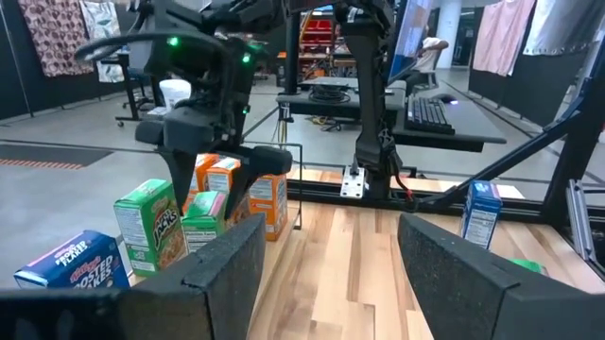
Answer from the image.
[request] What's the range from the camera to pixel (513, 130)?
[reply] 4.134 m
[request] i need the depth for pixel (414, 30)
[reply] 1.054 m
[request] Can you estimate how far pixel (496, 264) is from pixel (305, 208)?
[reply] 0.633 m
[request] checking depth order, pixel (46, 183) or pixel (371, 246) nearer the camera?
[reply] Pixel (371, 246)
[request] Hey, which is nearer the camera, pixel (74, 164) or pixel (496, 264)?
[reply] Pixel (496, 264)
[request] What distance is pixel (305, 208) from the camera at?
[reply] 0.697 m
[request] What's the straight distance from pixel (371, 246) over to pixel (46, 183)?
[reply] 3.241 m
